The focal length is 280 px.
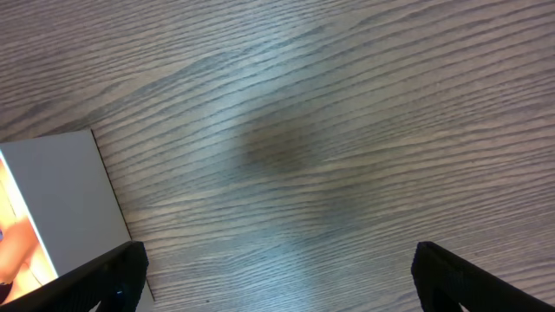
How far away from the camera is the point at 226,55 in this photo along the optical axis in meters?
0.251

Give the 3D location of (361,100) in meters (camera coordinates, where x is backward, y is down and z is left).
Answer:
(-0.259, -0.051, -0.079)

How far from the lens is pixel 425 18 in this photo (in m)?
0.246

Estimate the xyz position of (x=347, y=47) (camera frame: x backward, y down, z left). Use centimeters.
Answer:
(-25.0, -9.6, -6.4)

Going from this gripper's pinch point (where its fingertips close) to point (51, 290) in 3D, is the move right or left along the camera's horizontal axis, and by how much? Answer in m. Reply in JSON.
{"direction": "left", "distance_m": 0.049}

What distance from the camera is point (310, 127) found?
26.4 cm

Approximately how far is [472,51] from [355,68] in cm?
10.7

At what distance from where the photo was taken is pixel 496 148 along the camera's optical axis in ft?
0.881

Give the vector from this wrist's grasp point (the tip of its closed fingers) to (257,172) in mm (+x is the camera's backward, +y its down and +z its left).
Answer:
(-177, -18, 16)

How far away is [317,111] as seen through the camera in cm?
26.1

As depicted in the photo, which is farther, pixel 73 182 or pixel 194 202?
pixel 194 202

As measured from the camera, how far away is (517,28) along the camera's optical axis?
9.75 inches

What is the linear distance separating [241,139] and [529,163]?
28.0cm

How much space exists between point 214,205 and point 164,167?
0.061 meters

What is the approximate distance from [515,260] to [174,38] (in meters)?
0.404

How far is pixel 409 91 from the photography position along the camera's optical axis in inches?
10.15

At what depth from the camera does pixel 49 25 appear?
0.245 metres

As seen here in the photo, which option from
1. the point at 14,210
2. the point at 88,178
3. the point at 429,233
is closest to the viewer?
the point at 14,210

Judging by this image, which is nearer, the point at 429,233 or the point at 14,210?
the point at 14,210

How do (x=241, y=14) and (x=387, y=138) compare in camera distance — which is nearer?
(x=241, y=14)

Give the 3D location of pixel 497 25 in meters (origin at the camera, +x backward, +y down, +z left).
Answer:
(-0.247, -0.115, -0.197)

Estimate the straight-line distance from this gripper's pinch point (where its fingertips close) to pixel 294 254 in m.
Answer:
0.206

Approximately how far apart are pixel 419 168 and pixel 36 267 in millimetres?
338

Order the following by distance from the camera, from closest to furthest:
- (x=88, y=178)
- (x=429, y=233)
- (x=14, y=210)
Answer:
1. (x=14, y=210)
2. (x=88, y=178)
3. (x=429, y=233)

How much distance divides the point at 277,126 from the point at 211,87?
70 millimetres

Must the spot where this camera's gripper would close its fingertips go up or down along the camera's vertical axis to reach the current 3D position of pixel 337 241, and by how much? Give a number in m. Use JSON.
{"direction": "down", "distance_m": 0.053}

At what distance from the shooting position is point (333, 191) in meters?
0.276
